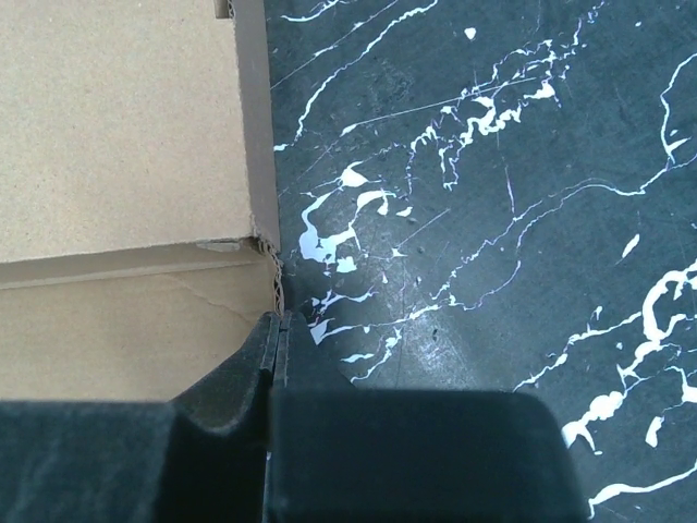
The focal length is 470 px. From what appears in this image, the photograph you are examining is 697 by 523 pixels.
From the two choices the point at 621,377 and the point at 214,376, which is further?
the point at 621,377

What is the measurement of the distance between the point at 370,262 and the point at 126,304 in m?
0.100

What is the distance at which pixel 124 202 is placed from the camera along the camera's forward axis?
127 millimetres

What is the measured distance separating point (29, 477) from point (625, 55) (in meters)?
0.227

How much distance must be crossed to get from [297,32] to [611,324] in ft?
0.546

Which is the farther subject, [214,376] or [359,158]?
[359,158]

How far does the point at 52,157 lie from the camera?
129mm

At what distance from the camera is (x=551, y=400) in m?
0.184

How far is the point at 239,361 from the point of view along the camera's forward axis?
0.323ft

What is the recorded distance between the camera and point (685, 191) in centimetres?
18.9

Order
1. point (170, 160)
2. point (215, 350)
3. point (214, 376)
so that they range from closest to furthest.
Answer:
point (214, 376) → point (170, 160) → point (215, 350)

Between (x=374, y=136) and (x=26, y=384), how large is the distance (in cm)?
17.4

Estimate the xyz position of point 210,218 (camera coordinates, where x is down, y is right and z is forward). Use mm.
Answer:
(-12, -38, 126)

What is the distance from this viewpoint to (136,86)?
13.1cm

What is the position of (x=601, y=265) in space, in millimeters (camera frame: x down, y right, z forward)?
(1, 95, 187)

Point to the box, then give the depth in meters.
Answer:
[39, 131], 0.130 meters

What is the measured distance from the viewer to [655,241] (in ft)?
0.617

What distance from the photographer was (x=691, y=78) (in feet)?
0.630
